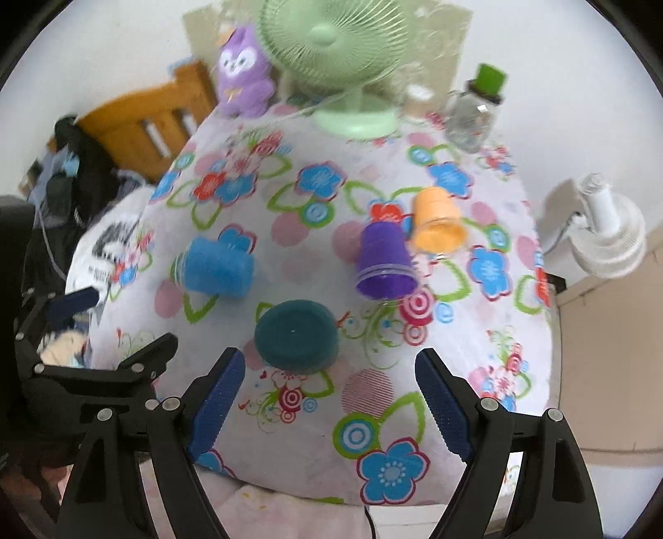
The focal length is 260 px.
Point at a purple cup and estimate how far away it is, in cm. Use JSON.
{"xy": [385, 272], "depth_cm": 23.9}
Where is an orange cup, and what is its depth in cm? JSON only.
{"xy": [440, 232], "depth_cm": 32.1}
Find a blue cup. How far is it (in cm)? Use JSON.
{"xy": [210, 268], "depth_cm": 26.0}
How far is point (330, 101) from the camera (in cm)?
42.1
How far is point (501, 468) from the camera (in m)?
0.044
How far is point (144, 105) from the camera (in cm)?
43.5
